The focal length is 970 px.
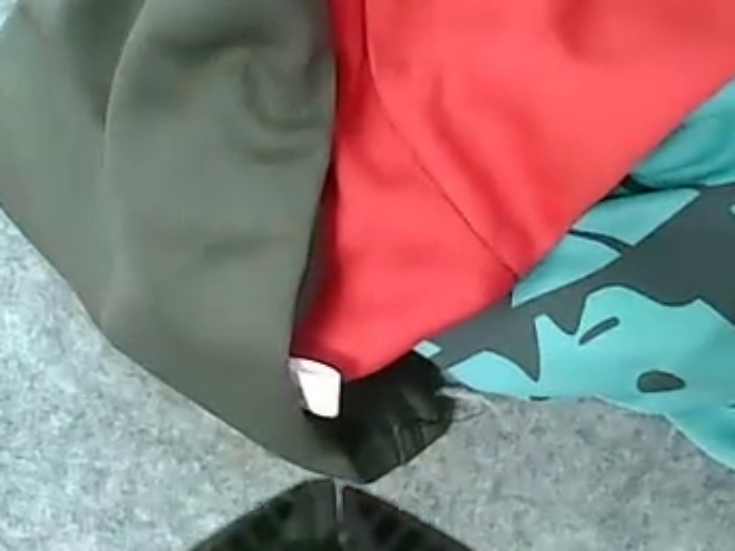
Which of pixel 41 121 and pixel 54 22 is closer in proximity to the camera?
pixel 54 22

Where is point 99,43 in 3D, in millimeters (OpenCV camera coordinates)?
(-54, -47, 202)

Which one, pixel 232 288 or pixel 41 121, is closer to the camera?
pixel 232 288

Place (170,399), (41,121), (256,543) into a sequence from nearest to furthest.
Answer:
(256,543) < (41,121) < (170,399)

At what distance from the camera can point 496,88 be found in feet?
0.626

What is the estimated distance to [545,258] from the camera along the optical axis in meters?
0.206

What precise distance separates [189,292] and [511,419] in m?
0.097

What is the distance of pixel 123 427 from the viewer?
274 mm

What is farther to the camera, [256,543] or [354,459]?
[354,459]

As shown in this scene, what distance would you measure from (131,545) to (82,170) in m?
0.114

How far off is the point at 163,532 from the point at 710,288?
0.545 feet

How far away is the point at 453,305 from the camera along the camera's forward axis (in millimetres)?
197

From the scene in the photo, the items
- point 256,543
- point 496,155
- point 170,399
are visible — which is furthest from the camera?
point 170,399

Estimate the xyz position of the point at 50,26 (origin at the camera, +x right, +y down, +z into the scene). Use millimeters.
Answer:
(-67, -52, 212)

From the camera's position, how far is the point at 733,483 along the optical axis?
0.789 ft

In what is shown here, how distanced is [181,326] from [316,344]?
0.028 meters

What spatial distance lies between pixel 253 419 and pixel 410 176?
2.48 inches

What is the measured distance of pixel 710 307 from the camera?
19.2 cm

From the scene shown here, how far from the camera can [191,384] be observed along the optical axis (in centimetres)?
21.6

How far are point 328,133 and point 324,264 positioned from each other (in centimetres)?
2.6

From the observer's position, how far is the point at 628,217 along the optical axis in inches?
7.77

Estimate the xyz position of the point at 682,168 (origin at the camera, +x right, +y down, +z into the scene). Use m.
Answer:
(0.064, -0.022, 0.198)

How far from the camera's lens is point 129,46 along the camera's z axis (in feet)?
0.619
